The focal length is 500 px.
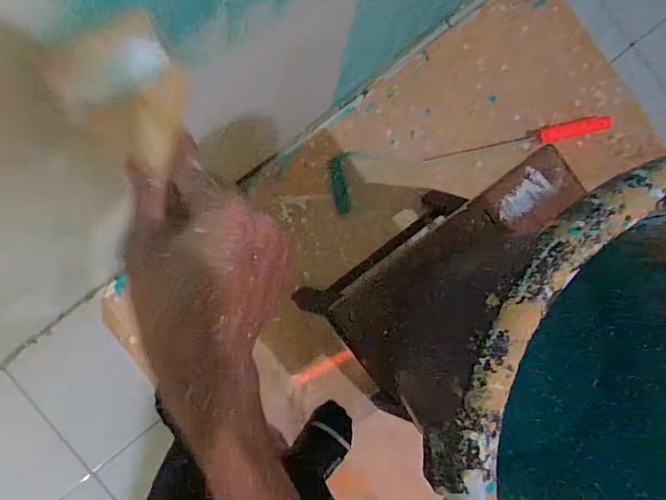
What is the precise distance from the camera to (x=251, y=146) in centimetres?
102.7

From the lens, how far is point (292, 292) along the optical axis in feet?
3.534

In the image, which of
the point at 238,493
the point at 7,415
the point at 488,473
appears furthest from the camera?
the point at 7,415

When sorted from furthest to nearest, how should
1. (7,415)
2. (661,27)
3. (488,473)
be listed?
(661,27)
(7,415)
(488,473)

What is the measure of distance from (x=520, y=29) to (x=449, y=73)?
187 millimetres

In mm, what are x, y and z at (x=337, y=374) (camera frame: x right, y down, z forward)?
(9, 272, 1077)

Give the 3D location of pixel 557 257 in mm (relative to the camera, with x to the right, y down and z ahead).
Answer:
(93, 3, 211)

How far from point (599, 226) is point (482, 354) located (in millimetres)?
72

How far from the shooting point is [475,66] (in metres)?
1.125

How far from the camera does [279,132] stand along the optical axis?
3.431ft

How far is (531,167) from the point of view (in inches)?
21.93

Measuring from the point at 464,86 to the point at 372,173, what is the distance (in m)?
0.282

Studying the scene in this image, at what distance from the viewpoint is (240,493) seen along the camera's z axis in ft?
0.831

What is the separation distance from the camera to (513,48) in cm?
114.2

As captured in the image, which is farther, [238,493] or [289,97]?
[289,97]

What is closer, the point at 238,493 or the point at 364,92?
the point at 238,493

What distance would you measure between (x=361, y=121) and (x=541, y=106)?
0.416 m

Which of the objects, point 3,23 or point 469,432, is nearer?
point 469,432

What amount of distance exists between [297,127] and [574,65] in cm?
63.9

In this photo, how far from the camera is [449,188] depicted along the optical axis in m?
1.131

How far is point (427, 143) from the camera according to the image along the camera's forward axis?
1.122 m

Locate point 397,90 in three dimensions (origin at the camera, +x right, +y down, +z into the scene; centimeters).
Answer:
(13.9, -34.7, 111.7)

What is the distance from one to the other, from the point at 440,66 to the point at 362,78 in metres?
0.181
